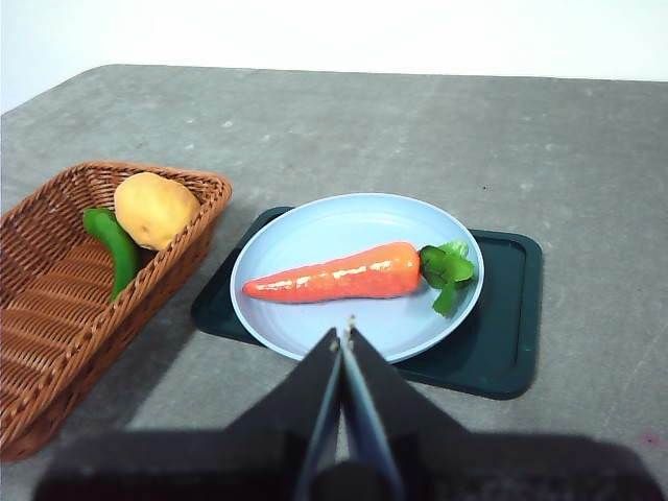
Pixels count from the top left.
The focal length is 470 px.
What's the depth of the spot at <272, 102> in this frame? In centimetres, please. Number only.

69.6

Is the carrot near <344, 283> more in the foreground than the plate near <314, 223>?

Yes

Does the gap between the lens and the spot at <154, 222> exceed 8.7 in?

Yes

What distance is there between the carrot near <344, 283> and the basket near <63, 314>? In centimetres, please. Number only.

24.2

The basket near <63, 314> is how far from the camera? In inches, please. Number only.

15.6

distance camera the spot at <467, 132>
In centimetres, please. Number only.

56.7

